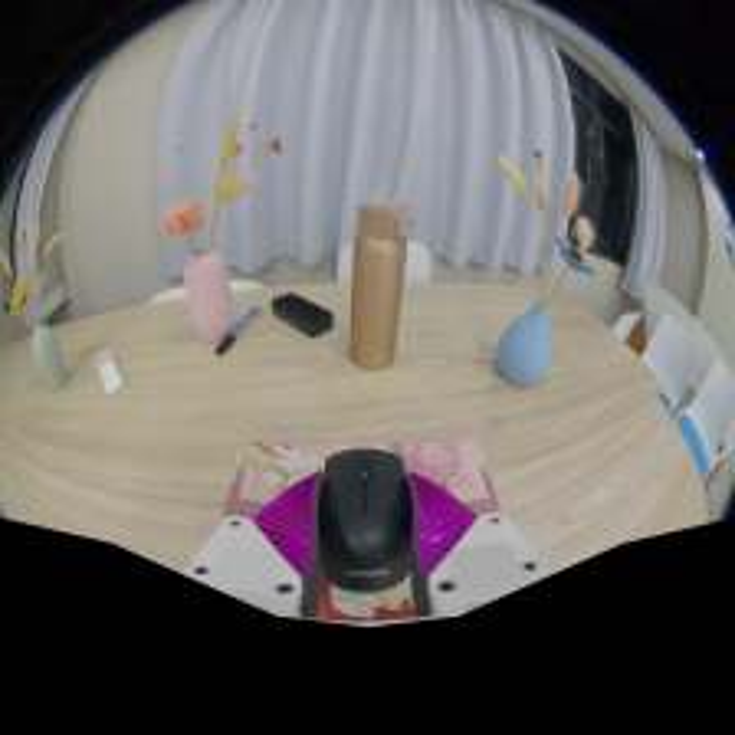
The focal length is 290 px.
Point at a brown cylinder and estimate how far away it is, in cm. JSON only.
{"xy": [382, 241], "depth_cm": 28.8}
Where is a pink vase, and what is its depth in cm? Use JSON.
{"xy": [205, 273], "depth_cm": 34.4}
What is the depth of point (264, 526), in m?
0.092
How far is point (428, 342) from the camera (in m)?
0.460
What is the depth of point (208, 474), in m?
0.243
